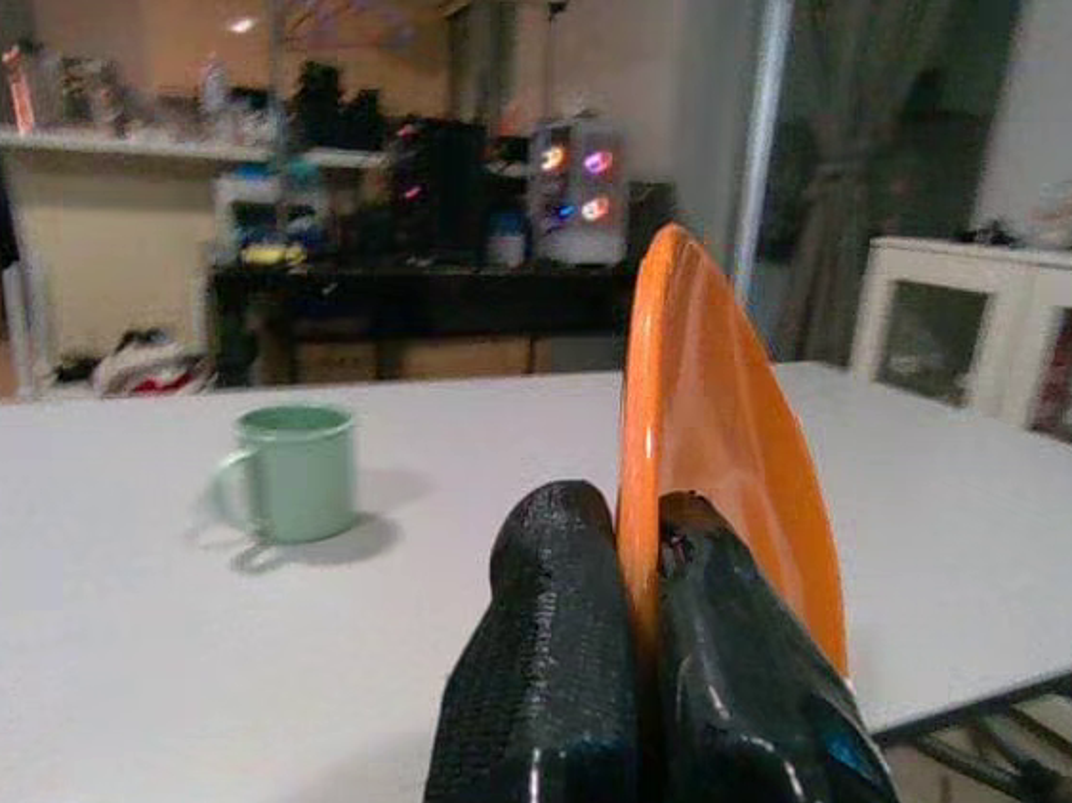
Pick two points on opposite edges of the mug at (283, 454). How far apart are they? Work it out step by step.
Actual size ~ 9.7 cm
Edge pixels: (283, 407), (283, 542)
Apparent size = 542 - 407 = 135 px
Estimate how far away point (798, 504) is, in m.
0.22
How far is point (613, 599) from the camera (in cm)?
6.9
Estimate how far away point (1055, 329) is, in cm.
122.2
